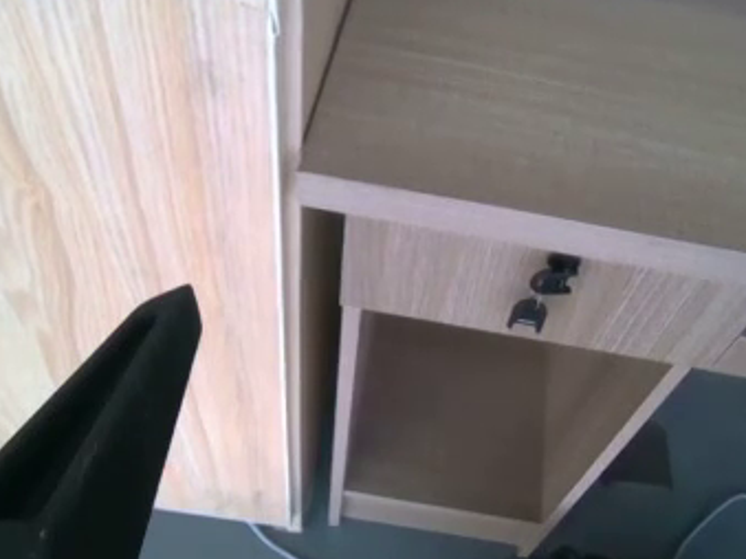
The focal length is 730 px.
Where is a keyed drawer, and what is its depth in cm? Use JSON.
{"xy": [425, 276], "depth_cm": 50.5}
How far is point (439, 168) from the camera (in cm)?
43.7
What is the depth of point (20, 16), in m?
0.368
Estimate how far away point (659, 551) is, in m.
1.051
